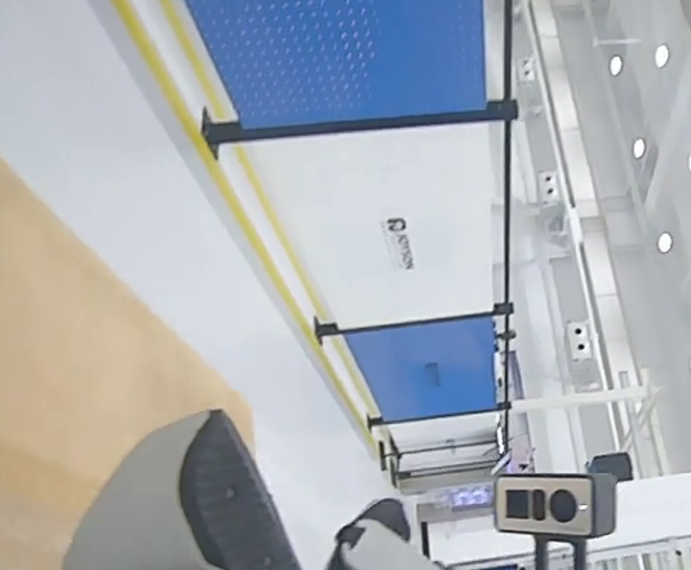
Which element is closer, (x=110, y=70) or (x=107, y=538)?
(x=107, y=538)

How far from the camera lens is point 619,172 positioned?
743.9cm

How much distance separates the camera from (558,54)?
8152 millimetres

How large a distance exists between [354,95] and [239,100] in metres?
0.416

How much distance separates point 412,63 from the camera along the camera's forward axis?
2395 mm

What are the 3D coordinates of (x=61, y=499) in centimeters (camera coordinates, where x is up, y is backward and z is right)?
(-6.2, -19.6, -8.2)

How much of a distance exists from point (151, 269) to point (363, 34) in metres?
1.040

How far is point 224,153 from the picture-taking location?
2816 mm

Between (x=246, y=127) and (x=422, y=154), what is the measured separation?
0.674 m

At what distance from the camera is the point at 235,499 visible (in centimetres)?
10.4

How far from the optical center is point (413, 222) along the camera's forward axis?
10.020 feet

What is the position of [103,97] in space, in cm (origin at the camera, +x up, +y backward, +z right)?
(47.8, -201.3, -61.9)

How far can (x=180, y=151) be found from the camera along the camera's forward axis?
8.120 feet

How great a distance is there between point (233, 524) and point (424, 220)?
2.979m

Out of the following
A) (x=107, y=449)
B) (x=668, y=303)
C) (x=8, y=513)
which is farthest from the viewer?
(x=668, y=303)

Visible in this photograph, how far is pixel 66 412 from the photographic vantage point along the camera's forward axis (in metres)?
0.210

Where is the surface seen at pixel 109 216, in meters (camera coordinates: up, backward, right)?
(0.162, -1.916, -0.598)

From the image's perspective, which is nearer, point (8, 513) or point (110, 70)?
point (8, 513)

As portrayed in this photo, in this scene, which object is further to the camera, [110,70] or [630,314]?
[630,314]

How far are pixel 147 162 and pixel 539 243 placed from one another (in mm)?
5762

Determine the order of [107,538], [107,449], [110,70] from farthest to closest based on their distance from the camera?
[110,70]
[107,449]
[107,538]

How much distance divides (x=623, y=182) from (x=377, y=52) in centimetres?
595.0

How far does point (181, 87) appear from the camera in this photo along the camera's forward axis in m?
2.538
